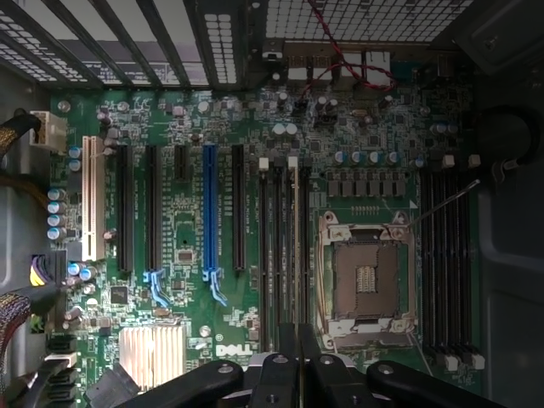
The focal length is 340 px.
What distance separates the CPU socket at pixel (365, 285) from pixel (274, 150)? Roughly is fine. 12 centimetres
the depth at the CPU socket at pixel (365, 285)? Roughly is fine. 25 centimetres
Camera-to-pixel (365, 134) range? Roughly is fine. 26 centimetres
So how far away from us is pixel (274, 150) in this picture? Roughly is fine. 25 centimetres
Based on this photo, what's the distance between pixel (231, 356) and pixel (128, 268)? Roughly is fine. 10 centimetres
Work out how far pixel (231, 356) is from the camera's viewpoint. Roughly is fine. 25 centimetres
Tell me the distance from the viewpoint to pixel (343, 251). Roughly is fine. 25 centimetres
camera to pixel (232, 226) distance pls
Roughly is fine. 25 centimetres
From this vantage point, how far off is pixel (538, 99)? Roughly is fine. 21 centimetres
